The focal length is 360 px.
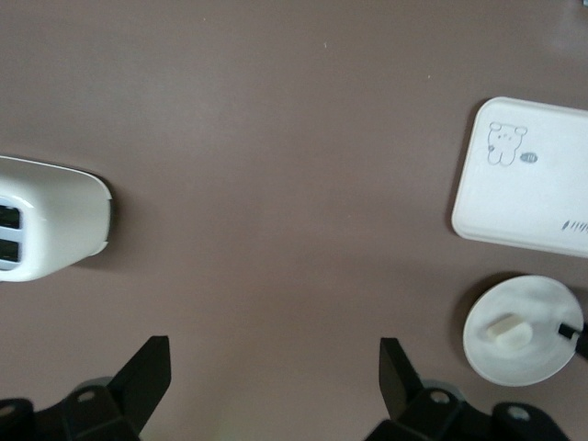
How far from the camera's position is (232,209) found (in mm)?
575

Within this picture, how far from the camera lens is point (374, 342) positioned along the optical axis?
24.44 inches

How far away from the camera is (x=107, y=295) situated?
0.60 metres

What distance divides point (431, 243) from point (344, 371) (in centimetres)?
27.2

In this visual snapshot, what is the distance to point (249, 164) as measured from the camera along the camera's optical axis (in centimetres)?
56.1

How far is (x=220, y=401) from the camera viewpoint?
2.104 ft

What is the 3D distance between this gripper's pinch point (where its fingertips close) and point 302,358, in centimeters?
49.4

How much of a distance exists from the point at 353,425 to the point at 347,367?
0.12 m

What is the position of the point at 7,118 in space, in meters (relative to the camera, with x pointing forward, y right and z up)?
(0.545, -0.446, 0.164)

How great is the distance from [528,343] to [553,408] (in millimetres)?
152

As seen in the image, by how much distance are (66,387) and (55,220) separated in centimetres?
37.7

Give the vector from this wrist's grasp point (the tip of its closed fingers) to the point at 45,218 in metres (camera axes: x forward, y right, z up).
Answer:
(0.258, -0.291, 0.070)

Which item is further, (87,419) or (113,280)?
(113,280)

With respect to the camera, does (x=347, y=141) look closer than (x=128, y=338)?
Yes

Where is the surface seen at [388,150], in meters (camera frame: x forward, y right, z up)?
(0.558, 0.143, 0.116)

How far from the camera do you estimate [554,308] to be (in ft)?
1.97

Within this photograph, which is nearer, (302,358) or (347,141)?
(347,141)

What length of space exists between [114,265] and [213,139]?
269mm

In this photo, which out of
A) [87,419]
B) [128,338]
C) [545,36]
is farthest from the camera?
[128,338]

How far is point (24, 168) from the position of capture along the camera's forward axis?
19.53 inches

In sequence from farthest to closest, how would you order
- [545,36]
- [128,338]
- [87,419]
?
[128,338]
[545,36]
[87,419]

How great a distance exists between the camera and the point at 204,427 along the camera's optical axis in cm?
65.2

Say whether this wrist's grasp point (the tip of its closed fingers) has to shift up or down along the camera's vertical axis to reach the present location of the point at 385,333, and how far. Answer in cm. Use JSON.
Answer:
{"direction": "down", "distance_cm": 12.7}

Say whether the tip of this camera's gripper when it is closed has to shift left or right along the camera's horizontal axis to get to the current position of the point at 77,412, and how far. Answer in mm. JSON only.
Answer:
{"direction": "left", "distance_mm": 50}

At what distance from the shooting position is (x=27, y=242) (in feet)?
1.39

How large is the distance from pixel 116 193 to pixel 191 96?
0.646 ft

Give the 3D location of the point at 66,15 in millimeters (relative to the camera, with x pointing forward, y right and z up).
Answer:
(518, -337, 307)
